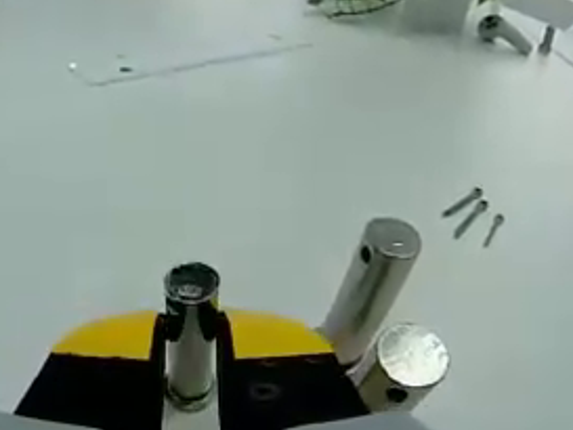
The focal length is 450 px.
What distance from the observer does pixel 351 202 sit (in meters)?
0.265

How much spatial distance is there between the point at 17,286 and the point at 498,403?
0.210 metres

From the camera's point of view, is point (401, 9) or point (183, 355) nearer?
point (183, 355)

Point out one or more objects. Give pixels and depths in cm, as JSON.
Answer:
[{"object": "metal pins", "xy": [378, 273], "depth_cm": 13.7}]

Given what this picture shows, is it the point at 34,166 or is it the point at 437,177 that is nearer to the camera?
the point at 34,166

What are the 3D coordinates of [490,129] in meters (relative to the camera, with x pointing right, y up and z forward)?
(0.207, 0.073, 0.407)

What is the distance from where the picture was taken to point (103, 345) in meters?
0.089

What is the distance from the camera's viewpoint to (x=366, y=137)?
337mm

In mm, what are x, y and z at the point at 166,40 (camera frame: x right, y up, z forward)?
(-126, 187, 440)

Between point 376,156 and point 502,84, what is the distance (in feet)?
1.194

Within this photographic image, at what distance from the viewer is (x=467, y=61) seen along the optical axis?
614mm

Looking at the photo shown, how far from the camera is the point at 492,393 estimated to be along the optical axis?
17.0 centimetres

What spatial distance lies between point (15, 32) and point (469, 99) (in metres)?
0.518

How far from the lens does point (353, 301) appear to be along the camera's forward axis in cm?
14.6

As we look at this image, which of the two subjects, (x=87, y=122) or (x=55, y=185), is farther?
(x=87, y=122)

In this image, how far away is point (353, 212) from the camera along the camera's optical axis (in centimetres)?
25.6

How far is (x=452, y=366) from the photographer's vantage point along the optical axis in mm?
181

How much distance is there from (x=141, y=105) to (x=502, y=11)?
1718 millimetres
